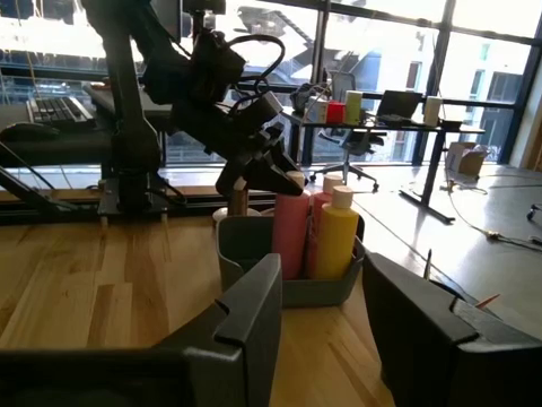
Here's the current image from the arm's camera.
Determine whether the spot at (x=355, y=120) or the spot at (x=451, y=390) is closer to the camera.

Pretty sure it's the spot at (x=451, y=390).

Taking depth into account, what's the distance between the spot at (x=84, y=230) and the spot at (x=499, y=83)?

The distance is about 5.2 m.

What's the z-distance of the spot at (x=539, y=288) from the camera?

Depth: 2.1 m.

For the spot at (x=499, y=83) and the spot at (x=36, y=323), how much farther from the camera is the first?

Roughly 4.0 m farther from the camera.

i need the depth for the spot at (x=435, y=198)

Around 3.5 m.

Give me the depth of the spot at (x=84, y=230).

Maybe 0.7 m.

